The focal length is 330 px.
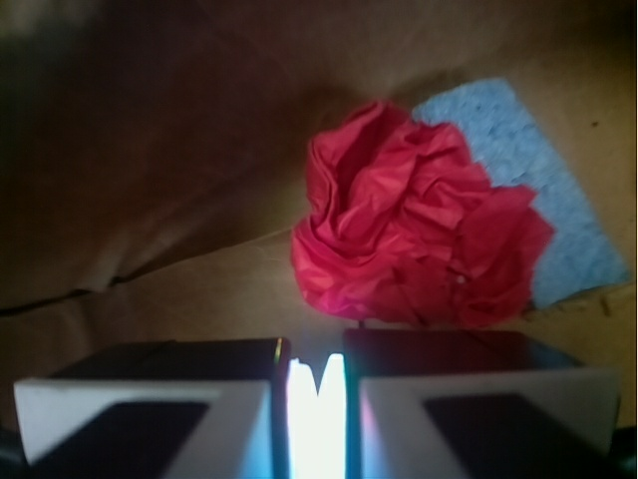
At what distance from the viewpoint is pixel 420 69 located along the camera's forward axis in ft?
0.325

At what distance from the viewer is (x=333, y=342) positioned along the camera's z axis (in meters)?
0.108

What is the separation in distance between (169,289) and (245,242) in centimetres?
3.5

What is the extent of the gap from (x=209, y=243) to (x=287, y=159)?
1.59 inches

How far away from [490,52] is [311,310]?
0.098 m

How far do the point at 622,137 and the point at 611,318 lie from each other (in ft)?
0.179

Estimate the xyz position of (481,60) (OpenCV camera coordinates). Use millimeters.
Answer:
(54, -56, 95)

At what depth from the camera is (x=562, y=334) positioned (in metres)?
0.094

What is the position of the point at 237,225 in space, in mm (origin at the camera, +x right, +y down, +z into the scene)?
(-23, -7, 115)

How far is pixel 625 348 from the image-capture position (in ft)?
0.291

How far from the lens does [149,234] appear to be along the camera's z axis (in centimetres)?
12.0

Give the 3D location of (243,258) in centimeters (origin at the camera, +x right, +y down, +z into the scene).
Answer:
(-2.1, 0.5, 11.5)

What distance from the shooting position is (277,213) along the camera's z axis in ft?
0.368

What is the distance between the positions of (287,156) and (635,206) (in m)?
0.108

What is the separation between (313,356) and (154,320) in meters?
0.062

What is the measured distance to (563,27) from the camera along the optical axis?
8.9 centimetres

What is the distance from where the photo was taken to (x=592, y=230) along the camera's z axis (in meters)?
0.082

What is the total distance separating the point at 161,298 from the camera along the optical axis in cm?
12.3
